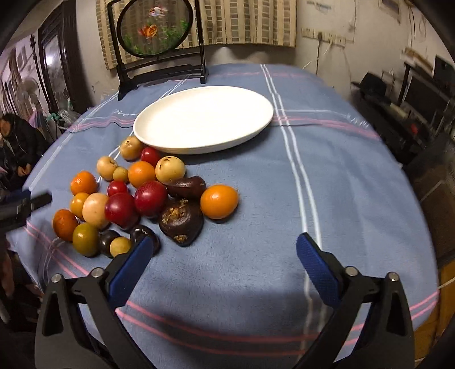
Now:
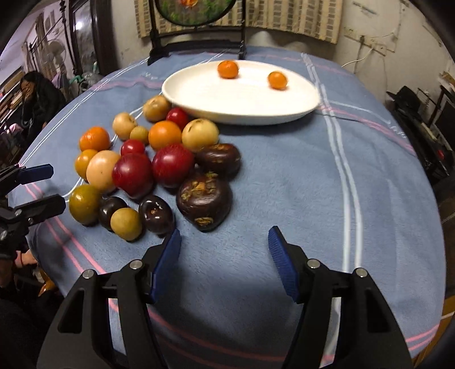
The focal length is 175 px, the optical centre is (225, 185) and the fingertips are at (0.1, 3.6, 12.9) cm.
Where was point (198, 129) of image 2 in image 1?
[167, 166]
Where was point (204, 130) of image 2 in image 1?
[172, 166]
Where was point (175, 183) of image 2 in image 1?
[154, 213]
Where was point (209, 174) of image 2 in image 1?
[182, 201]
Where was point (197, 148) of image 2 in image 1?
[169, 181]
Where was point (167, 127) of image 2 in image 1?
[142, 167]
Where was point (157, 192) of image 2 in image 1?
[142, 222]
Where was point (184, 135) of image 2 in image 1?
[157, 172]
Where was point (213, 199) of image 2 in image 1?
[184, 221]
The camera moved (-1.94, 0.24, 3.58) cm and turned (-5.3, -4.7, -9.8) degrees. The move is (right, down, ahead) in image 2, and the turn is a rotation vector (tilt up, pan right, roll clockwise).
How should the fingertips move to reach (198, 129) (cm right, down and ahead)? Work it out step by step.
Match in image 1: (167, 166)
Lens distortion: too large to triangulate
Depth ≈ 16.8 cm
Right of the camera ≈ -2.7 cm
Down from the camera ≈ -5.7 cm
Offset = (right, down, depth) - fingertips = (-2.7, -5.7, 16.8) - (0.1, 3.6, 12.9) = (-2.8, -9.3, 3.9) cm
Is that point where the fingertips would close? no
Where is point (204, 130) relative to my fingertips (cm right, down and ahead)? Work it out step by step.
Match in image 1: (172, 166)
Lens distortion: too large to triangulate
Depth ≈ 16.7 cm
Right of the camera ≈ -2.1 cm
Down from the camera ≈ -5.5 cm
Offset = (right, down, depth) - fingertips = (-2.1, -5.5, 16.7) - (0.1, 3.6, 12.9) = (-2.2, -9.1, 3.8) cm
Is that point where the fingertips would close? no
